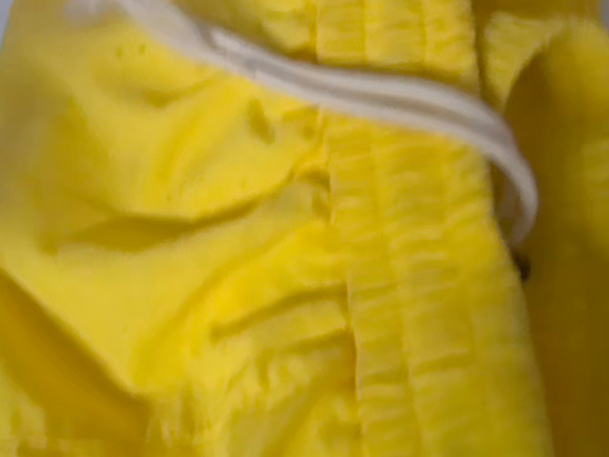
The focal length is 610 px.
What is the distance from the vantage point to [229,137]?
0.643 ft

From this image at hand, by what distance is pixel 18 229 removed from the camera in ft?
0.729

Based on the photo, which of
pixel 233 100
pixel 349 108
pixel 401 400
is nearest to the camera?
pixel 401 400

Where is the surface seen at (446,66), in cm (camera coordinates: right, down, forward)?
(3.9, -4.2, 17.1)

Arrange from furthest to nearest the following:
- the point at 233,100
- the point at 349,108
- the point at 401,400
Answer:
the point at 233,100, the point at 349,108, the point at 401,400

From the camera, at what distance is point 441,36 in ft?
0.572

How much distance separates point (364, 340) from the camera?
16.1cm

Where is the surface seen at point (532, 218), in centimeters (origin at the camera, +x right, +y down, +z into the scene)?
(6.1, -0.3, 16.6)

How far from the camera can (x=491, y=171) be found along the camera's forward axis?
6.48 inches

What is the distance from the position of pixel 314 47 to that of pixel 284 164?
1.40 inches

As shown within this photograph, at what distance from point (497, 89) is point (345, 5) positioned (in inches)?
2.12

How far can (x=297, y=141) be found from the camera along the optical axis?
0.186 m

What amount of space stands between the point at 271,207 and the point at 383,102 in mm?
45

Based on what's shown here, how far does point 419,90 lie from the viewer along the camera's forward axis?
16.7cm

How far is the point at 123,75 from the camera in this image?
218 millimetres

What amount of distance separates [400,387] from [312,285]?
0.040 metres

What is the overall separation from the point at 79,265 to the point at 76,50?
0.080 metres

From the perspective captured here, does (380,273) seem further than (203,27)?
No

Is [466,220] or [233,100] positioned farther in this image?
[233,100]

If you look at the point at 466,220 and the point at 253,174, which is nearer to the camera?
the point at 466,220

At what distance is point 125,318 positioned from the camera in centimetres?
19.6

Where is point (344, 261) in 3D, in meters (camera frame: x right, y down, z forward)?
(0.011, 0.008, 0.172)

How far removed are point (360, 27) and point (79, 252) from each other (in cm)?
11.6
